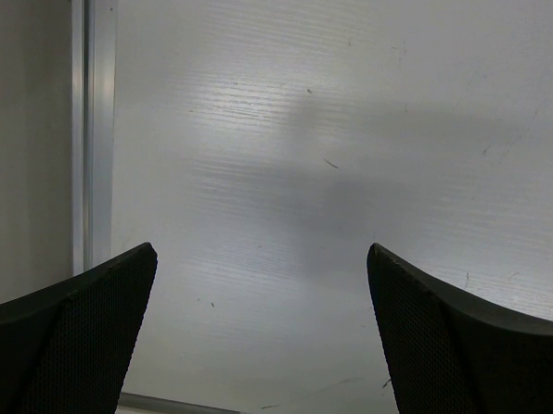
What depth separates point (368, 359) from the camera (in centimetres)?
32.0

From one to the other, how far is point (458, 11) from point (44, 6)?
0.307 meters

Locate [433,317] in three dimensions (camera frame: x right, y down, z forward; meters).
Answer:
(0.037, 0.026, 0.085)

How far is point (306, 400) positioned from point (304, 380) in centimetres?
2.2

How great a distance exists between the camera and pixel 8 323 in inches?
2.69

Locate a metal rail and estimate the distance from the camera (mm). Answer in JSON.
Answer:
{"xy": [92, 121], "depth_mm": 298}

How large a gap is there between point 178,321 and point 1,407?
0.267 m

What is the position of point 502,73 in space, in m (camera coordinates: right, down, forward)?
(0.162, -0.096, 0.261)

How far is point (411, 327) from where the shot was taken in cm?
9.9

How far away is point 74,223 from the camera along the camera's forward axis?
313mm

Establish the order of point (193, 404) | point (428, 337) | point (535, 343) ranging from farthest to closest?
point (193, 404)
point (428, 337)
point (535, 343)

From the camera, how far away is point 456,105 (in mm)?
267

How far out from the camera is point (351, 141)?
279 millimetres

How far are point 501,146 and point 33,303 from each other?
30.1 cm

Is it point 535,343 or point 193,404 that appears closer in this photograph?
point 535,343

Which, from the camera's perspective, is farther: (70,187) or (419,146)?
(70,187)

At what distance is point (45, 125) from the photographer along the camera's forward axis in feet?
0.971

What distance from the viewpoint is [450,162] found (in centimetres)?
27.7
